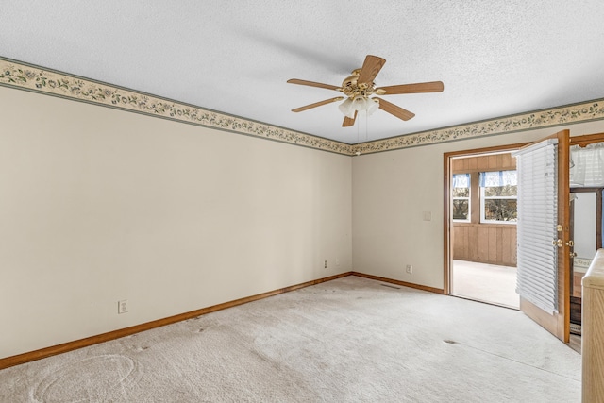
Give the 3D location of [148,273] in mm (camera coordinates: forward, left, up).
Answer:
(3104, 1605, -750)

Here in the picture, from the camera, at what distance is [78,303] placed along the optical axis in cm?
268

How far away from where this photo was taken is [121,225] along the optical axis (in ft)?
9.59

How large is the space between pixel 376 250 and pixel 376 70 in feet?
12.3

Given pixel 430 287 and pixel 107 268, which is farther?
pixel 430 287

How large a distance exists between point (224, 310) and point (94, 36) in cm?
299

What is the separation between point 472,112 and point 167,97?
3598 millimetres

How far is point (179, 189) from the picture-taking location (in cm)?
334

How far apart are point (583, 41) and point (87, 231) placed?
13.8ft

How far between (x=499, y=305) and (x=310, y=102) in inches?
138

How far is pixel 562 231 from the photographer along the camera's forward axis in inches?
111

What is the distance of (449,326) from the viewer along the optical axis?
319 cm

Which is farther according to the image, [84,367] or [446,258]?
[446,258]

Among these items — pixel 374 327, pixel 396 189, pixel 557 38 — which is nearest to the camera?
pixel 557 38

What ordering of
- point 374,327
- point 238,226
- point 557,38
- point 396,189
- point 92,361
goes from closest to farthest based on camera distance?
point 557,38 → point 92,361 → point 374,327 → point 238,226 → point 396,189

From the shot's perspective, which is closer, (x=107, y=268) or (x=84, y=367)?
(x=84, y=367)

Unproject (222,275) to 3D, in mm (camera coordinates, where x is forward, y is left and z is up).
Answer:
(3709, 997, -920)

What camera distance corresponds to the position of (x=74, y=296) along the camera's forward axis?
2656 mm

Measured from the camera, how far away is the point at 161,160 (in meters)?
3.22

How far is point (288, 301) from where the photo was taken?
3982mm

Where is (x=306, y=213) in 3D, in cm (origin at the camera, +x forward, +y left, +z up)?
(478, -7, -20)

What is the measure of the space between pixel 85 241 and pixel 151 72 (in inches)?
64.6

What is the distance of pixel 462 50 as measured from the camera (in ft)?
7.19
